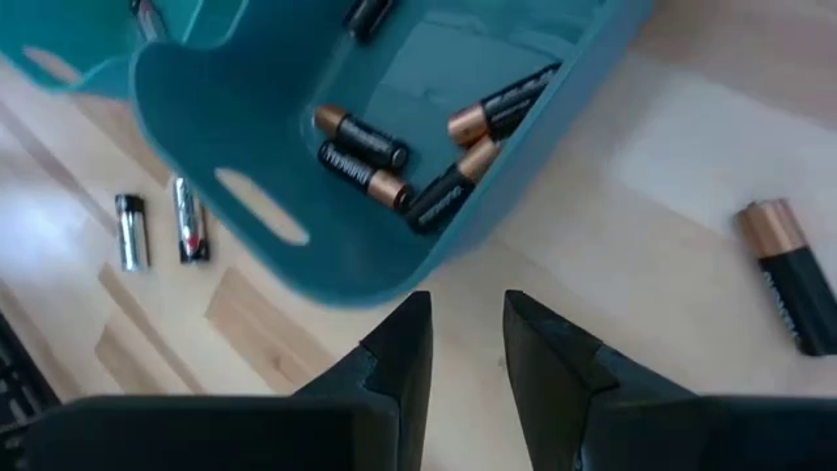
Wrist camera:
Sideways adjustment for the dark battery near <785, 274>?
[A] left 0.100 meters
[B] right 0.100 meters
B
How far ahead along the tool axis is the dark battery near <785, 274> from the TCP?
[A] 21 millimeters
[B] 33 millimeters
A
